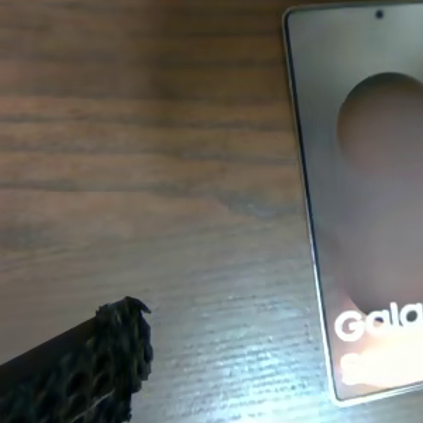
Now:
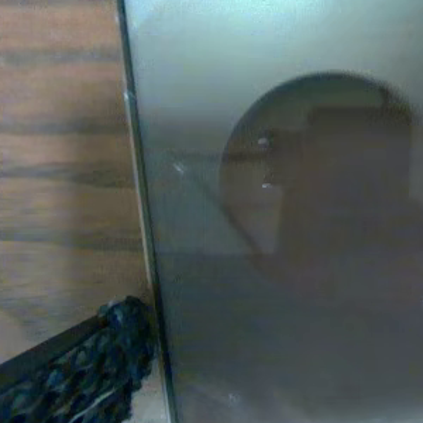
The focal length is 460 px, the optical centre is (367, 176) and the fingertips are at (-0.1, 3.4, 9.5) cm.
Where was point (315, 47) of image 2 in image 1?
[381, 59]
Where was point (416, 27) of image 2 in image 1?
out of view
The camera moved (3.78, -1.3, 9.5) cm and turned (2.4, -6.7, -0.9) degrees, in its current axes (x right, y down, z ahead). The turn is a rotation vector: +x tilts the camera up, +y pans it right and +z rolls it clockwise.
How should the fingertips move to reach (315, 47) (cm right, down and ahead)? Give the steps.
Same point in image 1: (381, 59)
Lens distortion: small
Corrected for the turn = (381, 59) rotated by (-2.4, 6.7, 0.9) degrees = (437, 79)
Disparity in x = 437 - 315 = 122 px
Pixels from centre = 437 - 367 = 70 px
Depth = (focal length × move right - pixels from centre × move ahead) / disparity = (460 × 3.78 - 70 × 9.5) / 122 = (1738.8 - 665) / 122 = 1073.8 / 122 = 8.8 cm
Right of the camera = (x - centre x) × depth / focal length = (315 - 367) × 8.8 / 460 = -1.0 cm
Down from the camera = (y - centre y) × depth / focal length = (47 - 176) × 8.8 / 460 = -2.5 cm
From the fingertips = (right, down, depth) - fingertips = (-1.0, -2.5, 8.8) - (-0.1, 3.4, 9.5) = (-0.9, -5.9, -0.7) cm
Would closing now pinch that exact spot? no
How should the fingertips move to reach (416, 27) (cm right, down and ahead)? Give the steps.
Same point in image 1: out of view, so can't triangulate
Depth by eye ≈ 9.7 cm
Right of the camera = (x - centre x) × depth / focal length = (416 - 367) × 9.7 / 460 = 1.0 cm
Down from the camera = (y - centre y) × depth / focal length = (27 - 176) × 9.7 / 460 = -3.1 cm
From the fingertips = (right, down, depth) - fingertips = (1.0, -3.1, 9.7) - (-0.1, 3.4, 9.5) = (1.1, -6.5, 0.2) cm
Would closing now pinch that exact spot? no
